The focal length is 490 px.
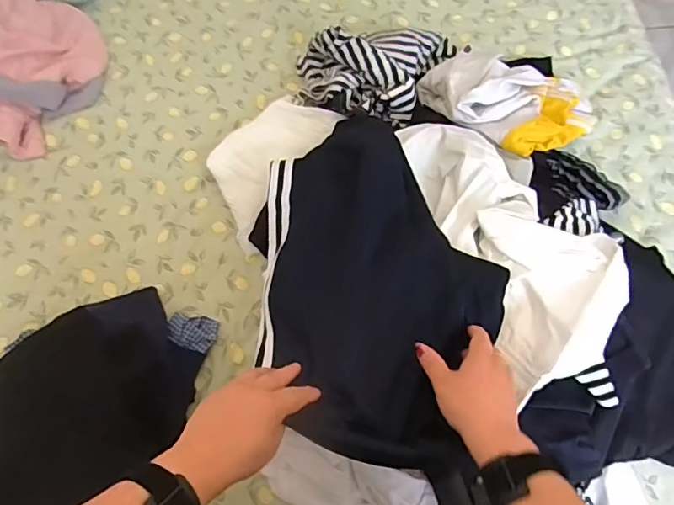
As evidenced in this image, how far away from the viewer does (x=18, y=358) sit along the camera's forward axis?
0.650 metres

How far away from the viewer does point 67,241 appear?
81.2 centimetres

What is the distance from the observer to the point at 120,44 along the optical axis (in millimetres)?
966

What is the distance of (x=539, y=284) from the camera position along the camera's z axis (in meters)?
0.570

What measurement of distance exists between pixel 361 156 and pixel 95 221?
468mm

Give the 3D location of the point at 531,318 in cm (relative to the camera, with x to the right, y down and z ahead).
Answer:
(22.5, 7.6, 57.2)

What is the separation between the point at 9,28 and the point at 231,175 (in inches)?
19.01

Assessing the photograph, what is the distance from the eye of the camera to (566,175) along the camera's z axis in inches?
31.06

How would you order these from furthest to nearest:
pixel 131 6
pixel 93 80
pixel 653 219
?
1. pixel 131 6
2. pixel 93 80
3. pixel 653 219

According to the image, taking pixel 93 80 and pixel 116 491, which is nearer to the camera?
pixel 116 491

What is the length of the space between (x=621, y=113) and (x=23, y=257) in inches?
41.38

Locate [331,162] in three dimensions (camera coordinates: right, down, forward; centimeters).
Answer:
(-0.8, -12.6, 69.2)

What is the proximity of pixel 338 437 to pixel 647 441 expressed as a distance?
1.361 feet

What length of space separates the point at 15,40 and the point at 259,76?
0.429 meters

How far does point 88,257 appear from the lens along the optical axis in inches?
31.51

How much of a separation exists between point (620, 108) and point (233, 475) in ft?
2.898

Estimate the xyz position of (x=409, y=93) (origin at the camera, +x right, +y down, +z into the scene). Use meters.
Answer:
(0.119, -0.259, 0.806)

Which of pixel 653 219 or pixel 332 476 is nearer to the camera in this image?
pixel 332 476

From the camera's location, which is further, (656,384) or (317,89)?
(317,89)

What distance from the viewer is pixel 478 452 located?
0.415m

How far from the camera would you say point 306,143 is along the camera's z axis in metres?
0.813

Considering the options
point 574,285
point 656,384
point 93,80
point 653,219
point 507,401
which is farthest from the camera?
point 93,80

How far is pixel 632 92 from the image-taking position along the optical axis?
898 millimetres
